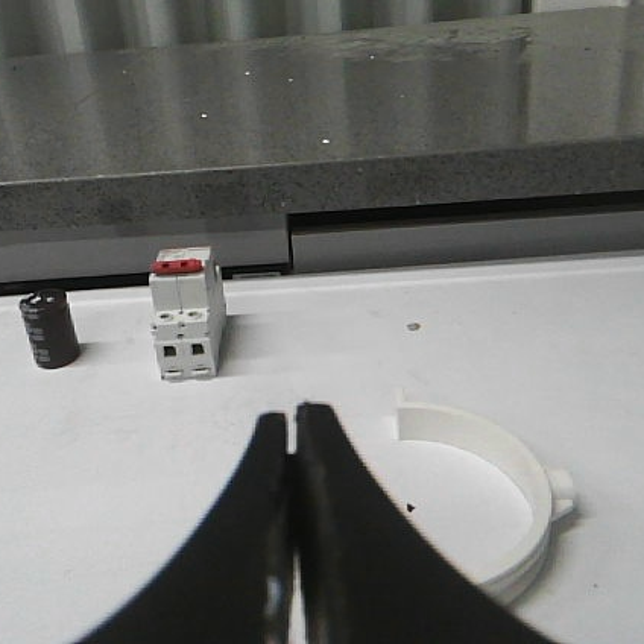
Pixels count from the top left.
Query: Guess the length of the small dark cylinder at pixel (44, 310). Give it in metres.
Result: 0.052 m
